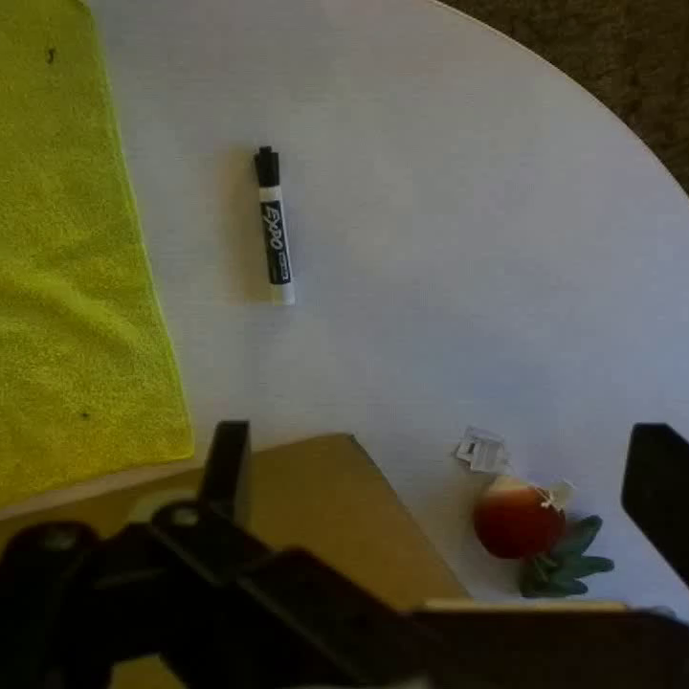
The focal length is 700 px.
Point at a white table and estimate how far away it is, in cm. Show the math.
Position in the image: (487, 248)
Opposite edges: (334, 430), (535, 56)
Span in the image = √((535 - 334)² + (430 - 56)²) = 425 px
Physical span ≈ 35.0 cm
Distance from the camera = focal length × physical span / span in the image = 700 × 35.0 / 425 = 57.6 cm
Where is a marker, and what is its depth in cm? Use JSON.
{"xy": [275, 234], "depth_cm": 54.5}
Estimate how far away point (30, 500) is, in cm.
58.0
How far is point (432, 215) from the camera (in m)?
0.58
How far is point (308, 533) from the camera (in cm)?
48.6
